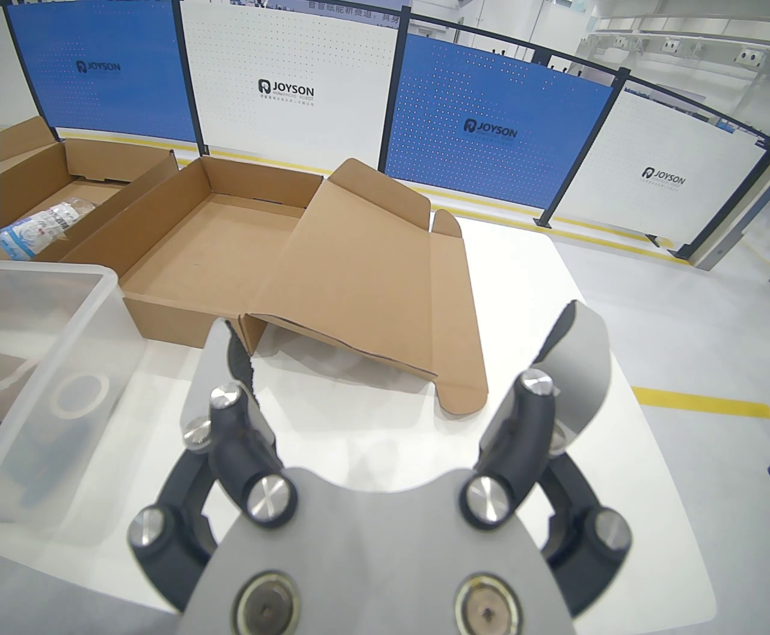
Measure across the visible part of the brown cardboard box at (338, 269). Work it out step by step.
Real span ≈ 47.9 cm
Edge pixels: (117, 215), (473, 303)
Apparent span = √((473 - 117)² + (303 - 215)²) = 367 px
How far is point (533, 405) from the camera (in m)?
0.075
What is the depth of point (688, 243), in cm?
240.5
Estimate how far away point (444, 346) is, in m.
0.352
